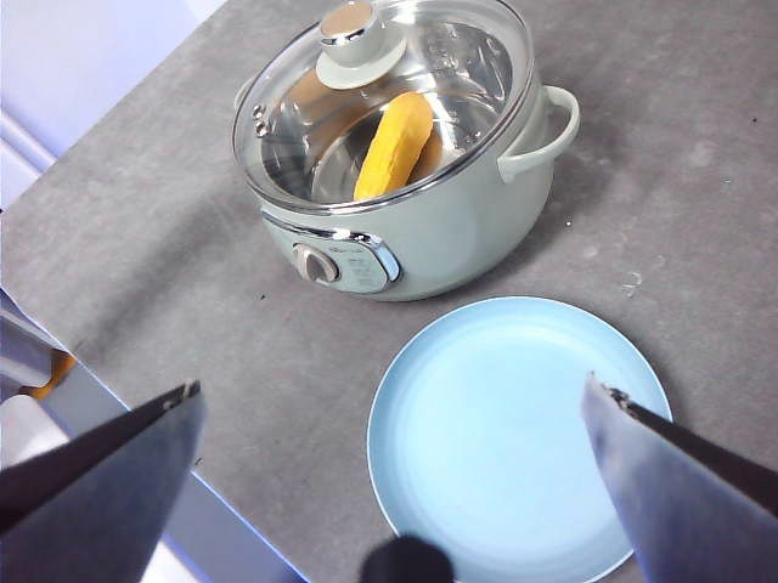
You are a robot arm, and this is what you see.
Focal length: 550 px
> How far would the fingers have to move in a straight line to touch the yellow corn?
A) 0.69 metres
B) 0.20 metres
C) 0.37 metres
C
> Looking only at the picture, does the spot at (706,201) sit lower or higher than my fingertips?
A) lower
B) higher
B
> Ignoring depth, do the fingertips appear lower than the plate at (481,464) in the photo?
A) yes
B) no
B
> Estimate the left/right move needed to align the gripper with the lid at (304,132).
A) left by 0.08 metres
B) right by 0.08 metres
A
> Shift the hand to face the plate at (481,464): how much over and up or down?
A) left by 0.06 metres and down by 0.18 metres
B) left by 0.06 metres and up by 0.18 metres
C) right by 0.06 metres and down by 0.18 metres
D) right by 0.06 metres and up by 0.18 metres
C
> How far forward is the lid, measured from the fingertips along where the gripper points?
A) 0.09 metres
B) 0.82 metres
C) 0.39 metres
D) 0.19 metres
C
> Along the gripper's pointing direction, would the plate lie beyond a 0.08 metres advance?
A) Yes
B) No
A
